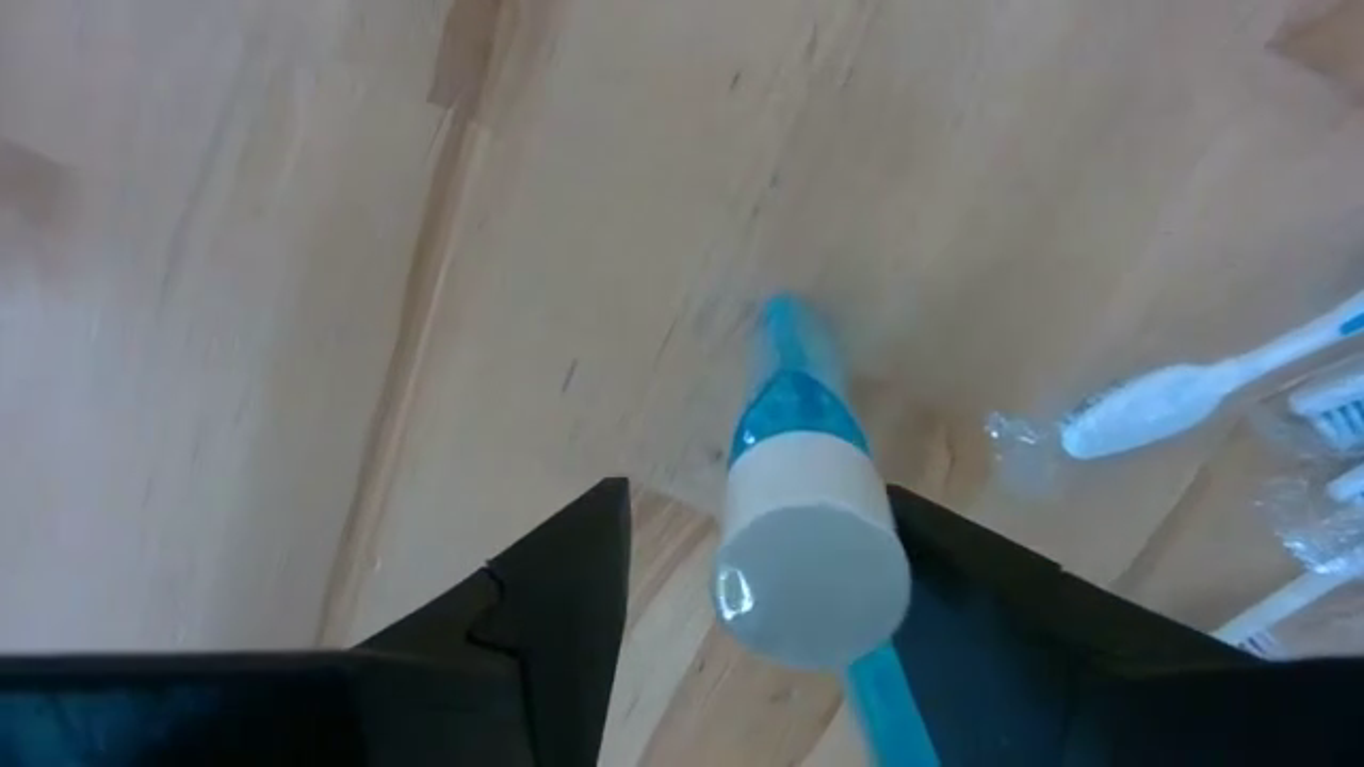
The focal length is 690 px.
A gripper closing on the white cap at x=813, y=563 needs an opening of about 0.8 inches.
